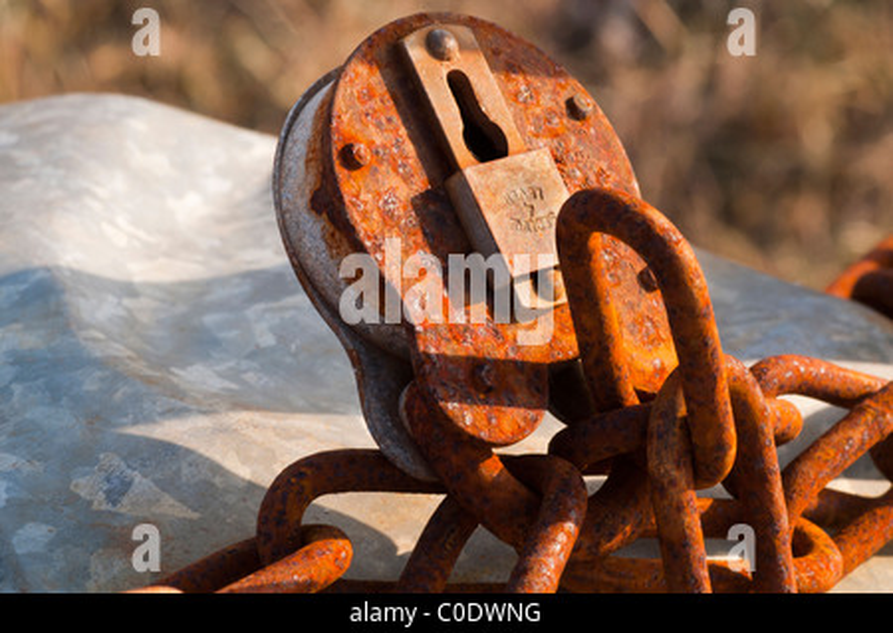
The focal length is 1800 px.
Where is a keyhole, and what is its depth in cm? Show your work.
Pixel: (477, 122)
Endpoints: (451, 72), (495, 159)
Size in pixels = √((495 − 451)² + (159 − 72)²) = 97 px
Actual size ≈ 2.3 cm
Depth = focal length × actual size ÷ size in pixels = 1800 × 2.3 ÷ 97 = 42.7 cm
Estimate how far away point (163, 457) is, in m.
0.438
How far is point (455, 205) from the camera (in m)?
0.411
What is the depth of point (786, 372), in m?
0.411
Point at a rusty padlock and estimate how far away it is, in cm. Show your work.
Pixel: (453, 217)
Endpoints: (397, 22), (516, 439)
Size in pixels = √((516 − 397)² + (439 − 22)²) = 434 px
Actual size ≈ 9.9 cm
Depth = focal length × actual size ÷ size in pixels = 1800 × 9.9 ÷ 434 = 41.1 cm
